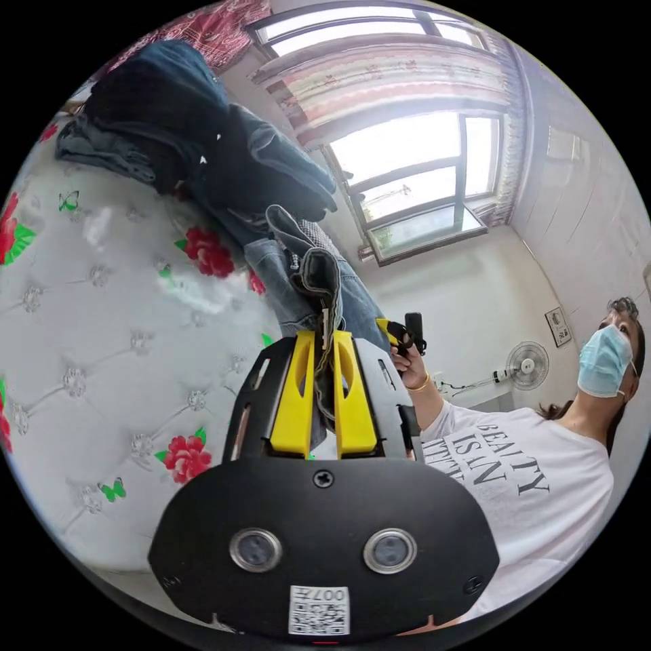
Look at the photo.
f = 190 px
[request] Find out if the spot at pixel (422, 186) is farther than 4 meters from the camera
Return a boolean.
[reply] false
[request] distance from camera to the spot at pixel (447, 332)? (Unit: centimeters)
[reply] Roughly 196.2 centimeters from the viewpoint.
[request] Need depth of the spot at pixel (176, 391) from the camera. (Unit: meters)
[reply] The spot at pixel (176, 391) sits about 0.229 meters away.
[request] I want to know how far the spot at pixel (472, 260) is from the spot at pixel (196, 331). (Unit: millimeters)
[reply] That's roughly 2836 millimeters.
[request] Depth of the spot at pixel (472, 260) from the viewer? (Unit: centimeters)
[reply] Maybe 194.4 centimeters.
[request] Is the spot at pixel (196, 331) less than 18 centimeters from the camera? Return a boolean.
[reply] false
